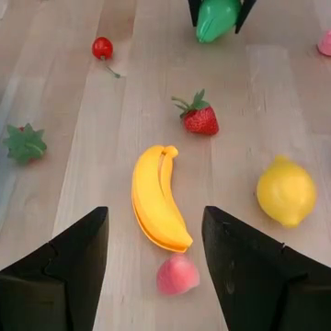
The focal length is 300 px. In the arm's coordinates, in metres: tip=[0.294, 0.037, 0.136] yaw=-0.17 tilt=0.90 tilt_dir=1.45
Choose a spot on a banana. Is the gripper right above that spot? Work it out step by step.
Banana: at (157, 197)
Where the gripper would land: (156, 286)
Error right in the image ≈ 0.003 m
Error up in the image ≈ 0.063 m
Image right, in the arm's axes = (cos(yaw), sin(yaw)) = (cos(-0.17), sin(-0.17)) = (0.986, -0.169)
Image up, in the arm's axes = (-sin(yaw), cos(yaw)) = (0.169, 0.986)
Move = error right × image right + error up × image up = 0.003 × (0.986, -0.169) + 0.063 × (0.169, 0.986) = (0.014, 0.062) m
Target = tip + move = (0.294, 0.037) + (0.014, 0.062) = (0.308, 0.099) m
Distance to move = √(0.014² + 0.062²) = 0.064 m
Lined up (within 0.02 m)? 0.064 ≥ 0.02, so no
